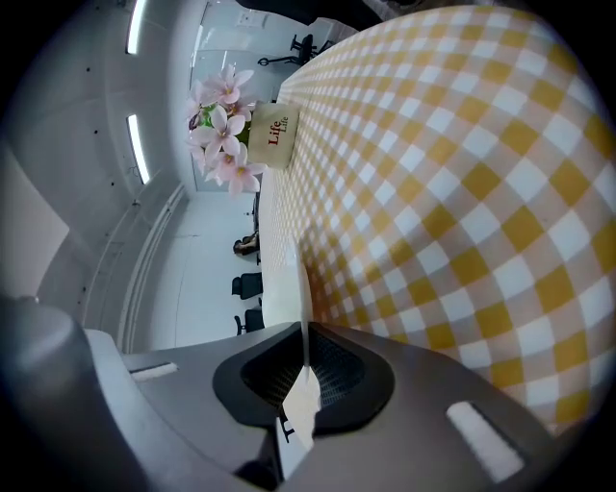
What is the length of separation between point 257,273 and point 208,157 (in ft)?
7.85

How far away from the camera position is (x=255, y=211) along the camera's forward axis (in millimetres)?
2908

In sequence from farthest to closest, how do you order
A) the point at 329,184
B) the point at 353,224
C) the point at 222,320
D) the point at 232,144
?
1. the point at 222,320
2. the point at 232,144
3. the point at 329,184
4. the point at 353,224

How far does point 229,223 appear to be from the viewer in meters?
3.05

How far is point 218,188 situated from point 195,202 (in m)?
0.72

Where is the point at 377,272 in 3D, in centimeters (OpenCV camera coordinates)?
(3.9, 1.4, 7.7)

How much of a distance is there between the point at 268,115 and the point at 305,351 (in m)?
0.32

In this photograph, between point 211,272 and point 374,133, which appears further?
point 211,272

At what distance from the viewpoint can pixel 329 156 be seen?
0.12m

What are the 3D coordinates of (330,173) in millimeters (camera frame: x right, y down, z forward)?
(19, -65, 119)

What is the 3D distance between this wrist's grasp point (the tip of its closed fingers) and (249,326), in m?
2.29

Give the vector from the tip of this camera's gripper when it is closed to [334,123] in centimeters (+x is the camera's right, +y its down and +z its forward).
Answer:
(3.0, -16.7, 0.2)

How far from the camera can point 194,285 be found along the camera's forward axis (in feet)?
6.94

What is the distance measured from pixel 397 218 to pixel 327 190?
0.245 ft

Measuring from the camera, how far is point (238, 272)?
250.6cm

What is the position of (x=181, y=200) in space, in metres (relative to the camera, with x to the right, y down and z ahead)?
(-3.397, -1.275, 3.057)

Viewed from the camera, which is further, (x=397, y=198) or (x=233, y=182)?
(x=233, y=182)

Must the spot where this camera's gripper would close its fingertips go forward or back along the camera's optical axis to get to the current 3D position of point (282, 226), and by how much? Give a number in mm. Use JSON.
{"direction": "forward", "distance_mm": 190}

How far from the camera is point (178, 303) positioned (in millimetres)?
1852

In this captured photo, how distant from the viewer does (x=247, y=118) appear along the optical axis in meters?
0.14

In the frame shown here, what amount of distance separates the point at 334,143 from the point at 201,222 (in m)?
3.75

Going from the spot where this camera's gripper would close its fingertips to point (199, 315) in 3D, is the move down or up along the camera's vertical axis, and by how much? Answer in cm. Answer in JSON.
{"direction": "down", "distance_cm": 102.6}

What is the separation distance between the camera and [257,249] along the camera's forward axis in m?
2.60

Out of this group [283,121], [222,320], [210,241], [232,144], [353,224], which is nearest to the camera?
[353,224]

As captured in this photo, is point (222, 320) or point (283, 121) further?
point (222, 320)

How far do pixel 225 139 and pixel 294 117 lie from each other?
0.416 feet

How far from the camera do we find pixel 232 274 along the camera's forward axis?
8.048ft
